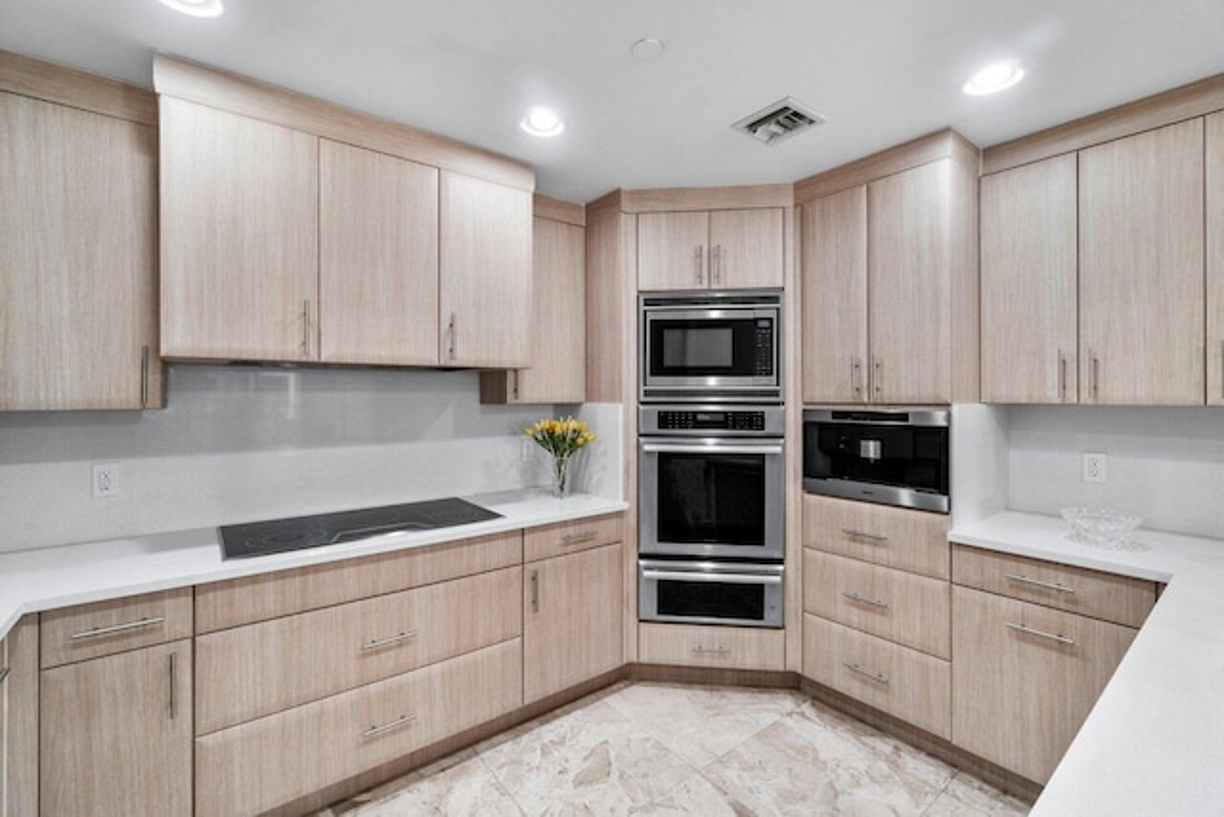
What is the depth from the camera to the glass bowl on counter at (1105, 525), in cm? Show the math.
Opposite edges: (1061, 516), (1141, 524)
True span parallel to the image plane ≈ 28.1 cm
Span in pixels = √((1141 - 1061)² + (524 - 516)²) = 80 px
Focal length ≈ 570 px
Distance from the camera = focal length × true span / span in pixels = 570 × 28.1 / 80 = 200.2 cm
